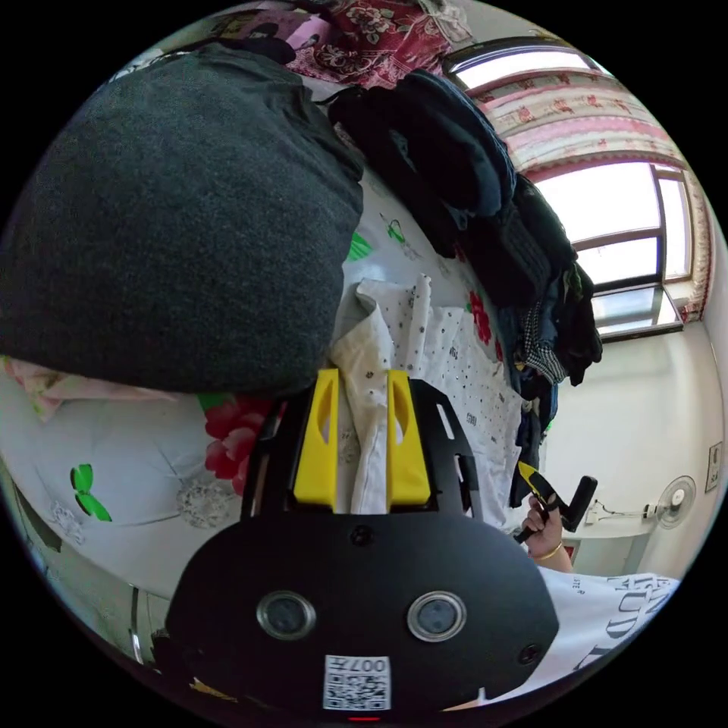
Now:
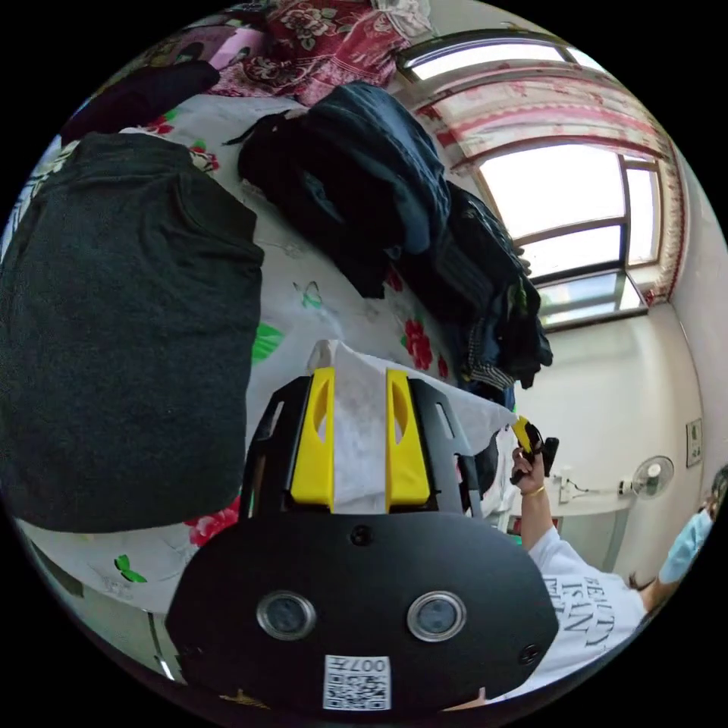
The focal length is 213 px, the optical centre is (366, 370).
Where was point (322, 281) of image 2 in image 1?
[404, 223]
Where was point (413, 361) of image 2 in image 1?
[476, 330]
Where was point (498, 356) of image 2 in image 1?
[556, 338]
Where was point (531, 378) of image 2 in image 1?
[581, 373]
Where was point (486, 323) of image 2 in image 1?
[543, 306]
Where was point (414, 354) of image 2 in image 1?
[477, 324]
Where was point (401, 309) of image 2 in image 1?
[466, 279]
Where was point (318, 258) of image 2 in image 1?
[399, 205]
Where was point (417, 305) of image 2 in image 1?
[477, 282]
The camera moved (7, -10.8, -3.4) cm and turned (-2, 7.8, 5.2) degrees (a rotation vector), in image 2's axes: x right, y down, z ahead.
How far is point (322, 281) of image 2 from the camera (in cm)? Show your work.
In image 1: (404, 223)
Lens distortion: too large to triangulate
Depth by eye ≈ 33.0 cm
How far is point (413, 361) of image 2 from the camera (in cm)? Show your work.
In image 1: (476, 330)
Lens distortion: too large to triangulate
Depth by eye ≈ 52.0 cm
